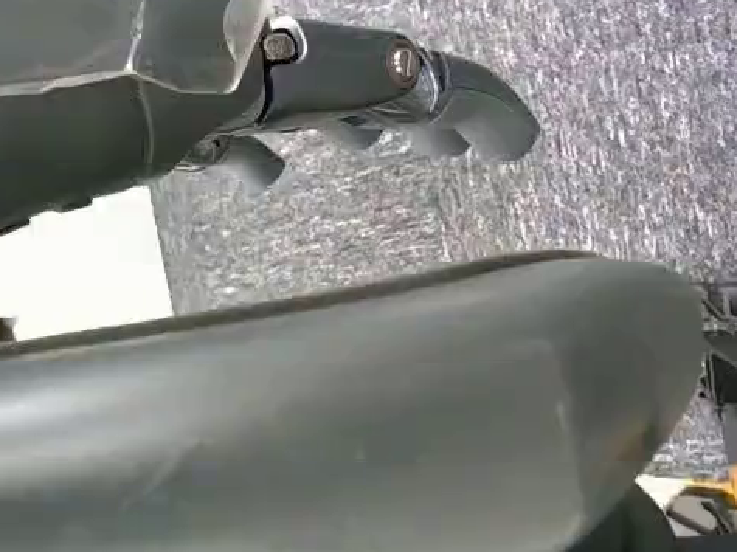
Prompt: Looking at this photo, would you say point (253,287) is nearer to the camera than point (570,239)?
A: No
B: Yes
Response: A

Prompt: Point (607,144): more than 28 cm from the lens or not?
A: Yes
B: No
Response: A

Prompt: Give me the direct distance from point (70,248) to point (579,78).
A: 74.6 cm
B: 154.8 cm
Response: A

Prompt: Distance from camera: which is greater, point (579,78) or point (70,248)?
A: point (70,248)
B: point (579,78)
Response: A

